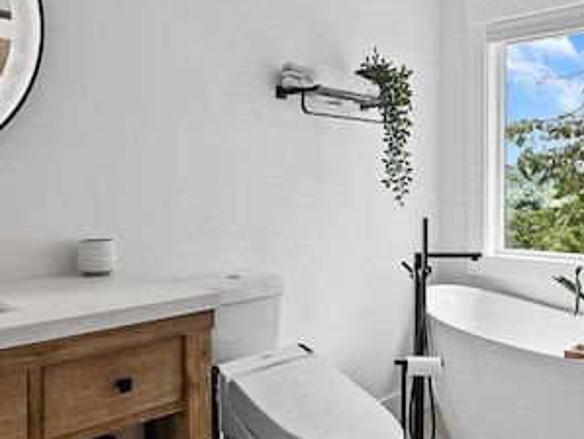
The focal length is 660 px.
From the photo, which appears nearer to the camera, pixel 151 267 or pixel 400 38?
pixel 151 267

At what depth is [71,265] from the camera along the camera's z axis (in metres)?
1.88

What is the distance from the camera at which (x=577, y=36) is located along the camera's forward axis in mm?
3060

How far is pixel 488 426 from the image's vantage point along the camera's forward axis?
2.47 metres

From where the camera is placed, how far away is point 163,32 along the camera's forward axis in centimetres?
208

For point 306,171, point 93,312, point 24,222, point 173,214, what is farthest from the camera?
point 306,171

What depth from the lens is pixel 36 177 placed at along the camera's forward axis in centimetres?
179

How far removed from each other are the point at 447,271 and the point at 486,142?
684 millimetres

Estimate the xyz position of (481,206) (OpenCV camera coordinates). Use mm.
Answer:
(935, -67, 3266)

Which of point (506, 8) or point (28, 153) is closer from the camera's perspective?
point (28, 153)

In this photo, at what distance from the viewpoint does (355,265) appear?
287cm

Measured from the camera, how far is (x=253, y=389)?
1863 mm

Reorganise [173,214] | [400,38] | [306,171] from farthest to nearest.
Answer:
[400,38], [306,171], [173,214]

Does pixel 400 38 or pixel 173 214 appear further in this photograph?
pixel 400 38

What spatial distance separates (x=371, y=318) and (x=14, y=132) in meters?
1.78

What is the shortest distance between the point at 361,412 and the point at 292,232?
849 mm

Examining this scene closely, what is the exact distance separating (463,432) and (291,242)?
987mm

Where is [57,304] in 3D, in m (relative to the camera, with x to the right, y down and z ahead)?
(-0.51, 0.18, 1.42)

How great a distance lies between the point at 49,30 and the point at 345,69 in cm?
132

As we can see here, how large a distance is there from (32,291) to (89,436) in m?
0.41

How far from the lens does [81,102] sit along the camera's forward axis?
1.88 metres

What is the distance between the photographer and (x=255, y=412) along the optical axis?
5.91 feet

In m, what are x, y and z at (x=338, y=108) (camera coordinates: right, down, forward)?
(0.19, -0.46, 2.72)
